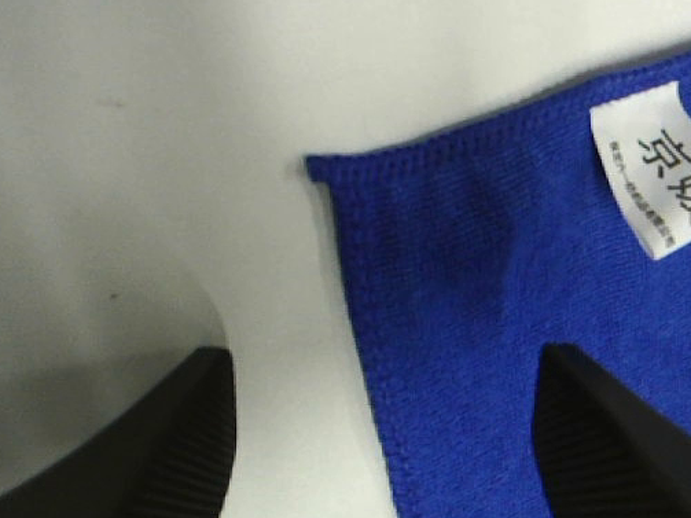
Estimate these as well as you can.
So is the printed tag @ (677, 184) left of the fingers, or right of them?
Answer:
right
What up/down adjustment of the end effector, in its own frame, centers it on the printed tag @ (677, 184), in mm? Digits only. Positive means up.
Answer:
28
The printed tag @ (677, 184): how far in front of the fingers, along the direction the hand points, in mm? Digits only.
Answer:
34
